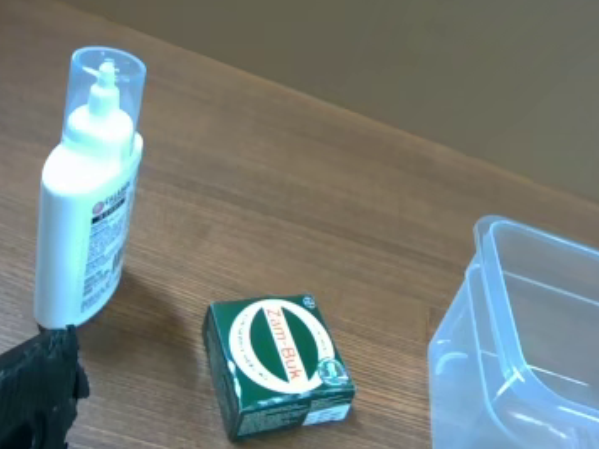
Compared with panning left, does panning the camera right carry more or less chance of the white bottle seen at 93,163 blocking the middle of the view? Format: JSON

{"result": "less"}

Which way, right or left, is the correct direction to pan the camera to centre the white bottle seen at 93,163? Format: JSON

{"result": "left"}

